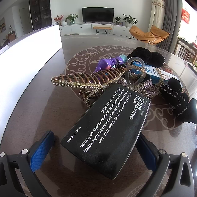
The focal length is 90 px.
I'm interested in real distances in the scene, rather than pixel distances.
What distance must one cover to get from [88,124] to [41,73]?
7.35 inches

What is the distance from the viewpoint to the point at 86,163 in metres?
0.06

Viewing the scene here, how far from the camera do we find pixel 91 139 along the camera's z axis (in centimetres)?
7.5

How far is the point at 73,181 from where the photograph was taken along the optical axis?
70 mm

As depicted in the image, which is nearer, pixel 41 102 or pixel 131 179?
pixel 131 179

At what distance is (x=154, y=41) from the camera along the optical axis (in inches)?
52.20

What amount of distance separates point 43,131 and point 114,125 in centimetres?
9.7

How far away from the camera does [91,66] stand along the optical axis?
20.6 centimetres

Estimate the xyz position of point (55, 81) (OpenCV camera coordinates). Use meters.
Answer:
(-0.048, -0.021, 0.098)

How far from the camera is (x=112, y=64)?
0.13 m

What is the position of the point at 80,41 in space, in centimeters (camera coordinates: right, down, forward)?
(-7.6, -25.3, 34.8)

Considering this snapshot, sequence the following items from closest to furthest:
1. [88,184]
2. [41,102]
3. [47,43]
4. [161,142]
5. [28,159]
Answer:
[28,159]
[88,184]
[161,142]
[41,102]
[47,43]

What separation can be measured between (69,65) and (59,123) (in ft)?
0.48

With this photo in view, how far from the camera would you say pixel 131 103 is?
3.92 inches

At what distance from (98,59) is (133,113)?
0.613 ft

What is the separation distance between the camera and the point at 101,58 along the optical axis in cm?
23.7

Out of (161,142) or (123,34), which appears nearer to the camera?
(161,142)
